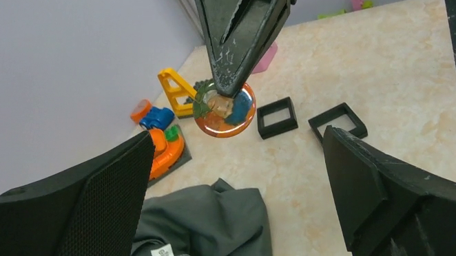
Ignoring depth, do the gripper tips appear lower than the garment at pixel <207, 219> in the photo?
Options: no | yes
no
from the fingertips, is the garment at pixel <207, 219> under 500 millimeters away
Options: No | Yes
Yes
